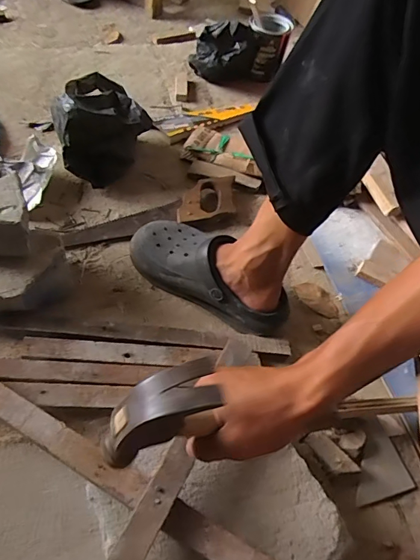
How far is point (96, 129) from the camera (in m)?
0.736
